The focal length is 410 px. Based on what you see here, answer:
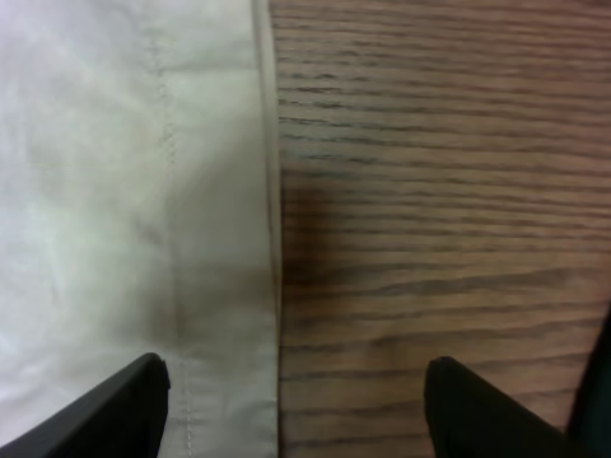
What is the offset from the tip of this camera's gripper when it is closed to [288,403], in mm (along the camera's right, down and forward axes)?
(-3, 19, 30)

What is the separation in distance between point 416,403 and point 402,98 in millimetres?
93

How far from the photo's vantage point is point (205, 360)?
0.400 ft

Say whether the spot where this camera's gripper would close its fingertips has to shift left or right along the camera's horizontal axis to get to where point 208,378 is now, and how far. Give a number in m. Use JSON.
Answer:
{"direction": "left", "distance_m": 0.027}

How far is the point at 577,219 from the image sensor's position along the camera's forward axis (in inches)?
5.06

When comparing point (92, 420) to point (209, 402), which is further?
point (209, 402)

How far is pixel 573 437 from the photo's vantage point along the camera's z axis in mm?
133

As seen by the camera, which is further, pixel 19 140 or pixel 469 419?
pixel 19 140

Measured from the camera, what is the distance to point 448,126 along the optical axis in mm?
123

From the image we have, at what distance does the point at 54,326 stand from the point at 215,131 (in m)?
0.07

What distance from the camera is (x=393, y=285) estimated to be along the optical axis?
125mm

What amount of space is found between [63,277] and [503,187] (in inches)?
5.22

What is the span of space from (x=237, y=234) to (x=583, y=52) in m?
0.12

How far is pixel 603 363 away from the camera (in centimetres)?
13.1

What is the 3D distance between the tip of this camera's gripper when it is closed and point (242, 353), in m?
0.03

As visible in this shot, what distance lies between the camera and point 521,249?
128 millimetres

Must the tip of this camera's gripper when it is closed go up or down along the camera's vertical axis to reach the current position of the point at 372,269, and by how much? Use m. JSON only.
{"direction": "up", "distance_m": 0.023}

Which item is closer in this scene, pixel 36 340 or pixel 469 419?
pixel 469 419

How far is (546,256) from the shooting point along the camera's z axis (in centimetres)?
12.9

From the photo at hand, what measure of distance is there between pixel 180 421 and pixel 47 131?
0.09 meters

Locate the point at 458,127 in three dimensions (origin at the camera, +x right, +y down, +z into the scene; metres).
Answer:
(0.045, -0.030, 0.123)

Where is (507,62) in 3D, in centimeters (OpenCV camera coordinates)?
(6.0, -4.9, 12.3)

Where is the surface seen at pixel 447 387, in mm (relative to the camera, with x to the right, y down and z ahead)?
(29, 32, 84)

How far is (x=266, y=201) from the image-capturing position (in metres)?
0.12

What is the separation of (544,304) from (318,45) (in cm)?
10.5
